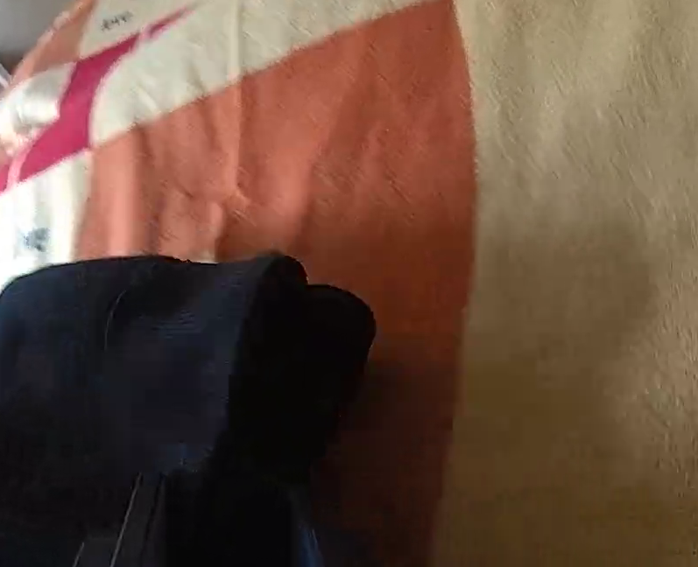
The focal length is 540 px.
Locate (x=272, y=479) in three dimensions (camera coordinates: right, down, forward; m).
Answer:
(-0.016, 0.044, 0.114)

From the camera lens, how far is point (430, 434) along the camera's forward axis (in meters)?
0.136

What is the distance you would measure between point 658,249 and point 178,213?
22.0 centimetres

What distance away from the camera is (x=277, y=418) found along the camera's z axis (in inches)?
4.78

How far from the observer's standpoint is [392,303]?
0.169 meters

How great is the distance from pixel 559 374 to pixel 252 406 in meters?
0.076

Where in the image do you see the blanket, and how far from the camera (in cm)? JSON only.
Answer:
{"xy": [608, 256], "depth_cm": 13.8}

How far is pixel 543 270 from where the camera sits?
14.7cm

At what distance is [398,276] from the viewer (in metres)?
0.174

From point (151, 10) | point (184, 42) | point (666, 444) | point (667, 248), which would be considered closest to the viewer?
point (666, 444)

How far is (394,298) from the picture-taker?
169 mm

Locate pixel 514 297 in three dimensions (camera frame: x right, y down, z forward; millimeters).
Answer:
(47, 3, 147)

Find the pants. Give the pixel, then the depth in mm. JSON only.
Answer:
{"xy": [143, 344], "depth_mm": 132}

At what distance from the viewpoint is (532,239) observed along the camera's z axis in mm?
155

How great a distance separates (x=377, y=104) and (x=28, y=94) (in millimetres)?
669

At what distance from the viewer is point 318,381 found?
13.0cm

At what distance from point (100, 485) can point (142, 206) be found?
193 millimetres

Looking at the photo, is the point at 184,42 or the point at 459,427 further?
the point at 184,42

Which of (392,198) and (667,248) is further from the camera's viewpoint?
(392,198)
